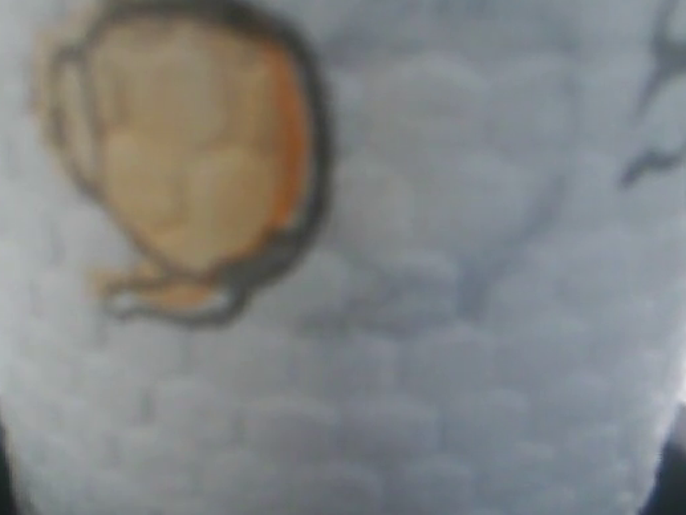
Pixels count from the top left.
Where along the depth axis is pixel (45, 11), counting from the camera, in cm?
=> about 4.6 cm
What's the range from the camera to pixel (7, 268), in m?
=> about 0.057 m
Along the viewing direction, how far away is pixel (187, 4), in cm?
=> about 4.4 cm
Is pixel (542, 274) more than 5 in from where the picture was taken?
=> no
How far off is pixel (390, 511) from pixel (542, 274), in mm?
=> about 26 mm
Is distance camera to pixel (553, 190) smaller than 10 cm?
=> yes
